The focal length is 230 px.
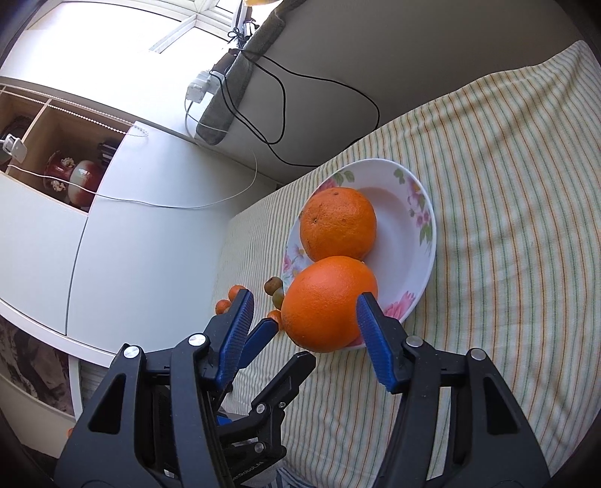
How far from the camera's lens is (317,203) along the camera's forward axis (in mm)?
198

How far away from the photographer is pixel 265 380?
0.275m

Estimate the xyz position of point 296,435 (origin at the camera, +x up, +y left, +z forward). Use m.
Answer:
(-0.230, 0.007, 0.195)

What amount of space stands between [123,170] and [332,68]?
55.6cm

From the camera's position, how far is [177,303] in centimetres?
50.5

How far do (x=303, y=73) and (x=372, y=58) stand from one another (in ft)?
0.435

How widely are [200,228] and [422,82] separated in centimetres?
62.5

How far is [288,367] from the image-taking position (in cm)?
12.6

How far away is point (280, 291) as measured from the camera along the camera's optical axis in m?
0.271

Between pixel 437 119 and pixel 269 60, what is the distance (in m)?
0.316

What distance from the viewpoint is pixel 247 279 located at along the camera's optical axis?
0.425m

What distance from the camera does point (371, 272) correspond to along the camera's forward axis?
0.154m

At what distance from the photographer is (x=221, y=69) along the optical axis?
416 mm

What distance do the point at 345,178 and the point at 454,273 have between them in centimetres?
14.5

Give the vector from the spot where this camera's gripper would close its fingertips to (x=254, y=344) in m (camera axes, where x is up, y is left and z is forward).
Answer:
(-0.051, 0.040, 0.042)

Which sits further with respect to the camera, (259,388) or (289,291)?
(259,388)

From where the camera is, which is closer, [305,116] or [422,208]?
[422,208]

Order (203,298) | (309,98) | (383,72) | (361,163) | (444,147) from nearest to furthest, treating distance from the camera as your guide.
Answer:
1. (444,147)
2. (361,163)
3. (383,72)
4. (309,98)
5. (203,298)

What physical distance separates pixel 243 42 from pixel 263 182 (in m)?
0.444

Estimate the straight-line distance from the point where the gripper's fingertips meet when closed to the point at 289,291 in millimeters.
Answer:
27

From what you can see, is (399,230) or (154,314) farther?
(154,314)

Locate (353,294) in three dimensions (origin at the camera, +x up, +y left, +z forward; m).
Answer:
(-0.036, -0.032, 0.139)

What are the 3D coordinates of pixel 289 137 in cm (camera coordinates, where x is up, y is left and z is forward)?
(24.7, 3.3, 53.8)

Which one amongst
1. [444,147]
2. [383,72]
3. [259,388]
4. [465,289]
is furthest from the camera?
[383,72]

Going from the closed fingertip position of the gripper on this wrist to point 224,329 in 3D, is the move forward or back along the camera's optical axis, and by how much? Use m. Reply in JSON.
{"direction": "back", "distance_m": 0.047}

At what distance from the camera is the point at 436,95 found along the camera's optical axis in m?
0.336

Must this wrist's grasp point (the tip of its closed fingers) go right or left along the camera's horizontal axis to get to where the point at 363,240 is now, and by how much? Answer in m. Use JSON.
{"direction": "right", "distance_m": 0.048}
